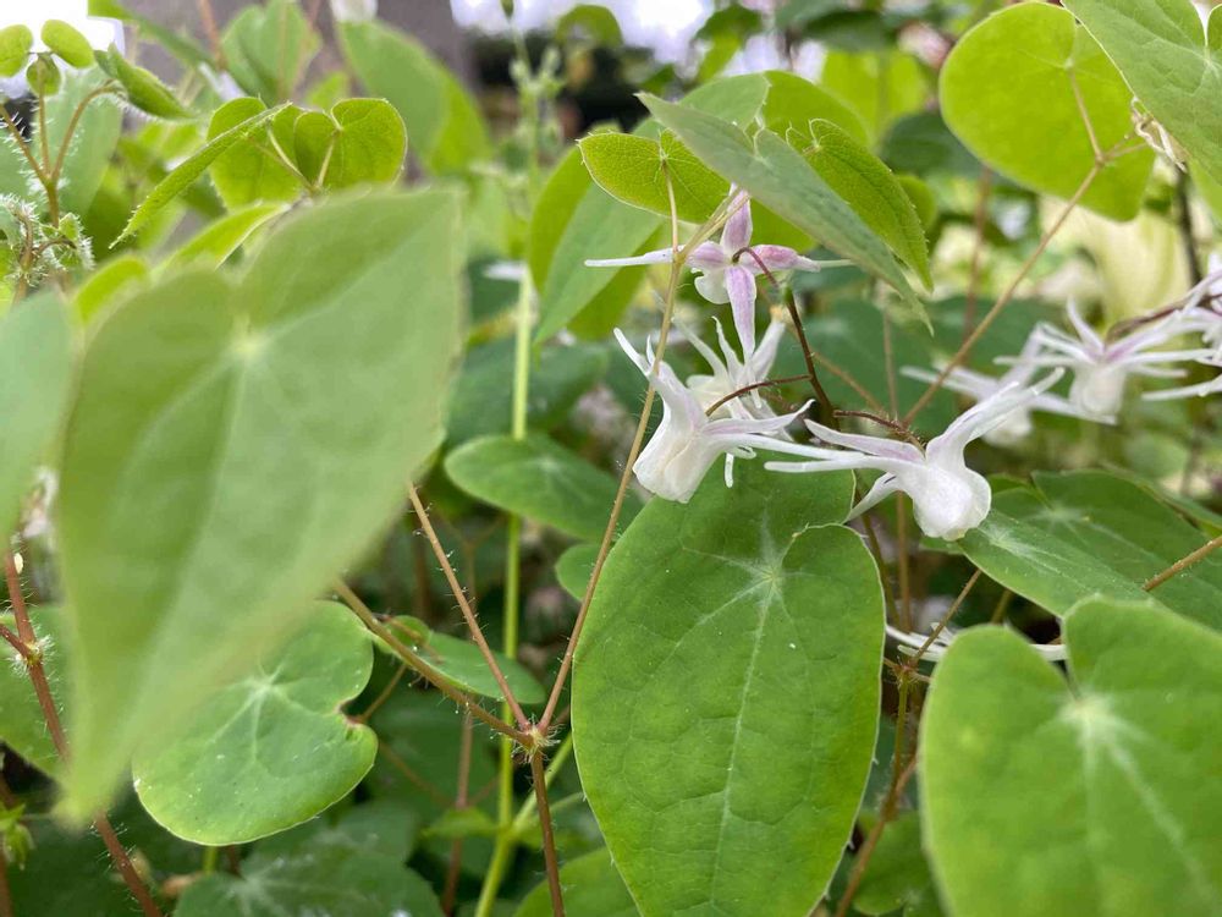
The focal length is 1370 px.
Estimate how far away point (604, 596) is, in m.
0.16
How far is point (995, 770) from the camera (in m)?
0.12
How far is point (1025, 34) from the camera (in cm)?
20.3
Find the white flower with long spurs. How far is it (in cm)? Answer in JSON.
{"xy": [919, 467], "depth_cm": 15.5}
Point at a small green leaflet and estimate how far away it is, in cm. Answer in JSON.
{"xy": [781, 186], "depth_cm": 13.1}
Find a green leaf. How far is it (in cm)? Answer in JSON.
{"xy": [246, 456], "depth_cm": 10.8}
